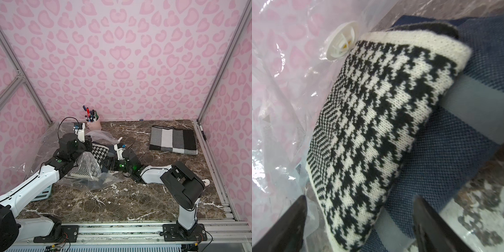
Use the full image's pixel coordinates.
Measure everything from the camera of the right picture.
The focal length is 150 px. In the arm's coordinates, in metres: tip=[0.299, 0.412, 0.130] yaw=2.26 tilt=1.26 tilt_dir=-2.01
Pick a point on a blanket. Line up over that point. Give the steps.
Blanket: pixel (377, 112)
Where the gripper would land: (448, 212)
Gap right in the image ≈ 0.006 m (measured in the arm's xy plane; from this camera angle, the point appears left of the landing spot)
Gap up in the image ≈ 0.070 m
Image right, in the arm's axes = (cos(yaw), sin(yaw)) = (cos(2.26), sin(2.26)) = (-0.636, 0.772)
Image up, in the arm's axes = (-sin(yaw), cos(yaw)) = (-0.772, -0.636)
Move = gap right · image right + gap up · image up = 0.006 · (-0.636, 0.772) + 0.070 · (-0.772, -0.636) = (-0.058, -0.040) m
Target = tip + move = (0.299, 0.412) + (-0.058, -0.040) = (0.241, 0.372) m
Length of the move = √((-0.058)² + (-0.040)²) = 0.070 m
Lined up already (within 0.02 m)? 0.070 ≥ 0.02, so no
